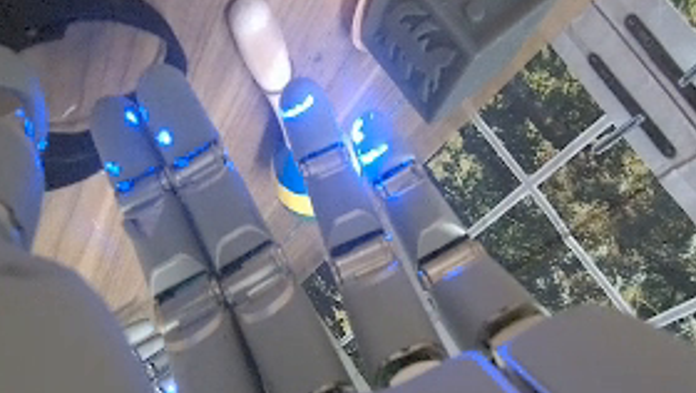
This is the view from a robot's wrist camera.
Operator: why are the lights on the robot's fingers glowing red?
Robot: they aren't red, the lights on the fingers are glowing blue.
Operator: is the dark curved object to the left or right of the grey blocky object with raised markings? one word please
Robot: left
Operator: Of the surface at column 617, row 279 and the surface at column 105, row 55, which is a longer way from the camera?
Robot: The surface at column 617, row 279.
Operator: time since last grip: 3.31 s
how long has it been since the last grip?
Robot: it's been 3.31 s since the last grip.
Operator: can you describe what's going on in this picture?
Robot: a grey robot hand with glowing blue lights reaches over a wood-grain surface with a few objects on it. there's a pale rounded handle-like thing near the fingertips, a dark curved object in one corner and a grey blocky object at the top. on the right you can see a leafy green and brown pattern crossed by pale lines.
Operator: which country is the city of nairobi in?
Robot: nairobi is in kenya.
